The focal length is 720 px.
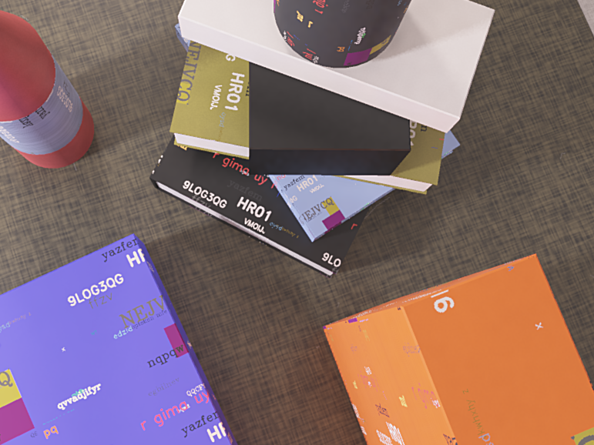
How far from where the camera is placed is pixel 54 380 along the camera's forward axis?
470 millimetres

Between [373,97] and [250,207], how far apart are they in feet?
0.486

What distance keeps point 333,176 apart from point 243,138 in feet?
0.237

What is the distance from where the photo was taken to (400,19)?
0.357m

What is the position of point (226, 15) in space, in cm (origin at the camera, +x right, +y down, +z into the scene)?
(-3.8, -11.2, 39.1)

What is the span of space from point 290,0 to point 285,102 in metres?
0.083

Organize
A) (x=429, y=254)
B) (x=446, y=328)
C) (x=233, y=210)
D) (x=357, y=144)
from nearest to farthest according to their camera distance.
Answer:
(x=446, y=328)
(x=357, y=144)
(x=233, y=210)
(x=429, y=254)

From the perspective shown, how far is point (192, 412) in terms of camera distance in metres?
0.473

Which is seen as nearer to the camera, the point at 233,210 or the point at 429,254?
the point at 233,210

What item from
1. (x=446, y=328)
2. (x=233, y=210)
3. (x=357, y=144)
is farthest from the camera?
(x=233, y=210)

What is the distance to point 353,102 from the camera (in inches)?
16.41

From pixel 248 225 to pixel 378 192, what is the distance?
0.095 m

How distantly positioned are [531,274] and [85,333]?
31.0 cm

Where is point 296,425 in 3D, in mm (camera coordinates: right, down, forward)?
(-1, 148, 527)

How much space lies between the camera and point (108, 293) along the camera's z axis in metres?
0.482

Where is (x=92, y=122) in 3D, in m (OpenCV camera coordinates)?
(-0.156, -0.076, 0.551)

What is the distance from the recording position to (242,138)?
0.473 m

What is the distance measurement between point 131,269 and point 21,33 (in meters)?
0.167

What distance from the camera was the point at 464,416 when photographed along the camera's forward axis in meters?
0.264

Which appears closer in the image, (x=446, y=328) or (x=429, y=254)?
(x=446, y=328)

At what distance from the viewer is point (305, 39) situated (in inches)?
14.25

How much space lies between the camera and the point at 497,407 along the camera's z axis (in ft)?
0.870
